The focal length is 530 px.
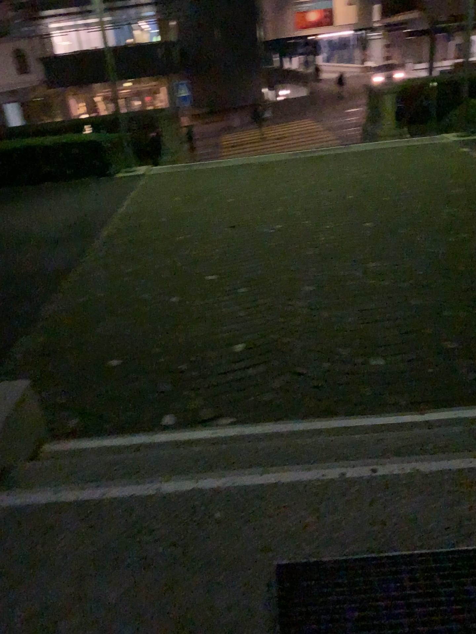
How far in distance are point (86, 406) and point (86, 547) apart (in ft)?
4.85

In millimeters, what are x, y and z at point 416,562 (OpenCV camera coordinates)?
(502, 705, 1477)

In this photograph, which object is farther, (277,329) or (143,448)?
(277,329)

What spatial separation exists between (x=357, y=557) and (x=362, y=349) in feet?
6.45

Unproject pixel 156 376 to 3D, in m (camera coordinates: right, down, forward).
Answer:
(-0.51, 0.42, 3.33)

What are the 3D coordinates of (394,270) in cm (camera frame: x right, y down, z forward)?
(133, -34, 445)

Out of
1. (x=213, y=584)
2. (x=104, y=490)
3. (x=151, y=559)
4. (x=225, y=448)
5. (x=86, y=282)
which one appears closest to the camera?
(x=213, y=584)

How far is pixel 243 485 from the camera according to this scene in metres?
1.83

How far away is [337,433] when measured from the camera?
2.37m

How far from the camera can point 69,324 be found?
4164 mm

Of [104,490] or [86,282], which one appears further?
[86,282]

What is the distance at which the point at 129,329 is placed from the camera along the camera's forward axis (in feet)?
13.1

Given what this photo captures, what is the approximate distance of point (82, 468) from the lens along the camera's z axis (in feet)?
7.29

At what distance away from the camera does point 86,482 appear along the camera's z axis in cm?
204

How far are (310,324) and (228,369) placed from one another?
0.76 meters

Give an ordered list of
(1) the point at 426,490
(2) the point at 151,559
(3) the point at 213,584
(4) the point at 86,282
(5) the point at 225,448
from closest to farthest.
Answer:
(3) the point at 213,584
(2) the point at 151,559
(1) the point at 426,490
(5) the point at 225,448
(4) the point at 86,282

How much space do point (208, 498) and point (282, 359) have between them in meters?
1.63

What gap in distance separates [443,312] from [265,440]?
6.42ft

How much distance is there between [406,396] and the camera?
2854 mm

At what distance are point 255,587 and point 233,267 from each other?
362cm

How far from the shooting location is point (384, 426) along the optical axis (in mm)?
2354

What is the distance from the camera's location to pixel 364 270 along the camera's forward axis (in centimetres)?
453
